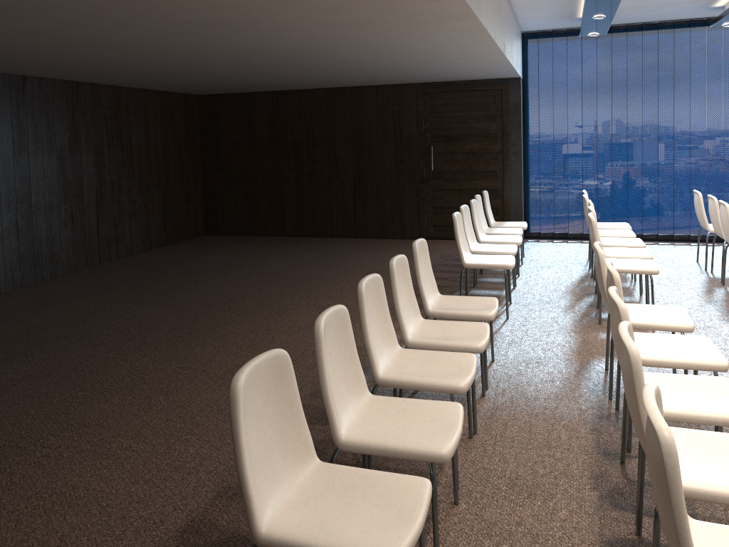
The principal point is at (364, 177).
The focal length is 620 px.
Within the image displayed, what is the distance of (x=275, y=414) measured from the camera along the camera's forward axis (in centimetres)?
207

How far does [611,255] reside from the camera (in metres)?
5.74

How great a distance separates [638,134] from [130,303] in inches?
281

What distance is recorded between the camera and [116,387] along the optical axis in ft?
13.6

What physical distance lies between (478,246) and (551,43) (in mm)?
4249

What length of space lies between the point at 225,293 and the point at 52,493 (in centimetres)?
377

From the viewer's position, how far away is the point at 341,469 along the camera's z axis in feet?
6.94

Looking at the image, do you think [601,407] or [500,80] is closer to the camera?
[601,407]

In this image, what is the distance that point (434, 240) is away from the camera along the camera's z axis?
976cm

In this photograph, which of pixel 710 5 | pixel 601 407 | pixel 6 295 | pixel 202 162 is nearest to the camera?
pixel 601 407

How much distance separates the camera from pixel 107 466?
3110mm

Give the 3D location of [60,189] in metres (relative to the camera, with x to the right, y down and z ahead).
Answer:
(-3.82, 0.15, 7.85)

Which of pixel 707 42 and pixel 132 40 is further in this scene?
pixel 707 42

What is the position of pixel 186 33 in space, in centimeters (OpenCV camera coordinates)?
(-139, -112, 487)

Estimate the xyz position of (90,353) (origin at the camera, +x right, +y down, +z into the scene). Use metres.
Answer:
(-2.12, 1.36, 4.83)

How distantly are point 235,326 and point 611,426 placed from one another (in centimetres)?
321

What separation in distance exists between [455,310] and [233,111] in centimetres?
749

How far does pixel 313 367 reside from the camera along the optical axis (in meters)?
4.39

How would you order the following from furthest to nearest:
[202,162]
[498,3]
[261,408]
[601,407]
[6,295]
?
[202,162] > [6,295] > [498,3] > [601,407] > [261,408]

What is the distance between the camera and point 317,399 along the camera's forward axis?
3.85 metres

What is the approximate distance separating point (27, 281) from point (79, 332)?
2.49 metres

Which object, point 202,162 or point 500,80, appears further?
point 202,162

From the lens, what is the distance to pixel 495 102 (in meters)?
9.41
